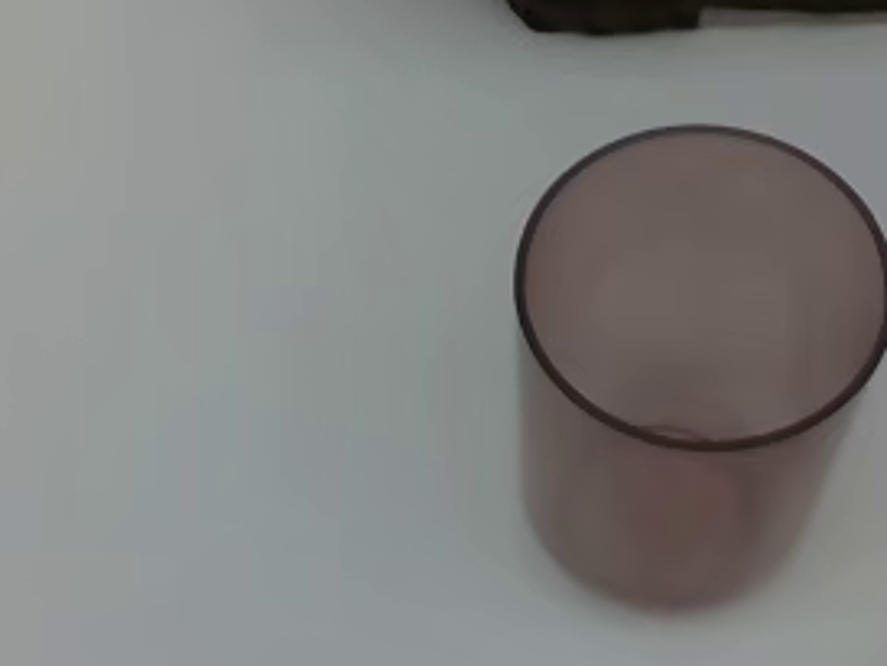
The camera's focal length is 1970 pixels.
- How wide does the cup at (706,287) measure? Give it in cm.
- 6.6cm
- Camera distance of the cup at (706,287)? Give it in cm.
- 40.8cm
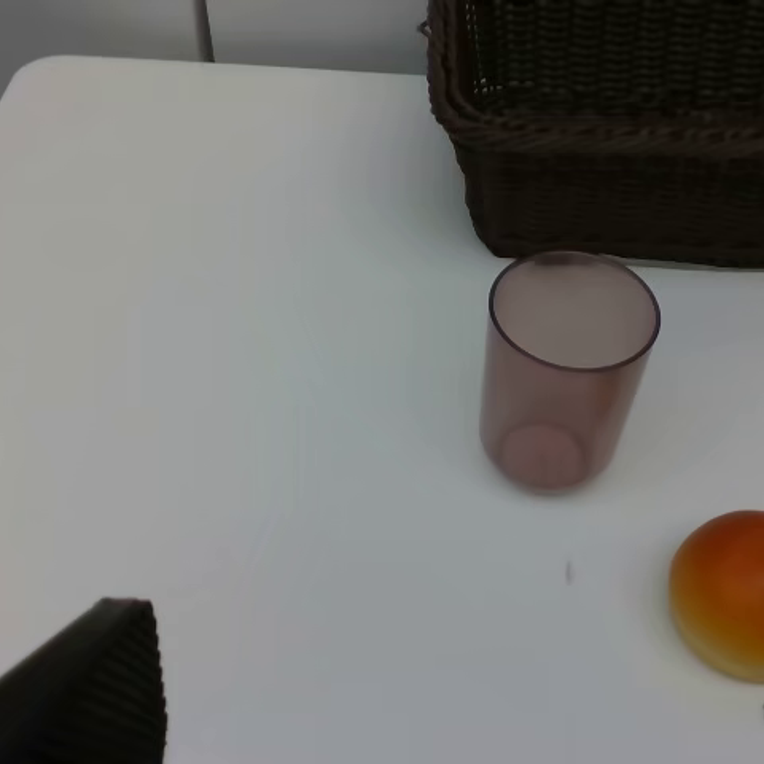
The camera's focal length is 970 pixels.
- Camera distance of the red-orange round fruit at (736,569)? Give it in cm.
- 38.8cm
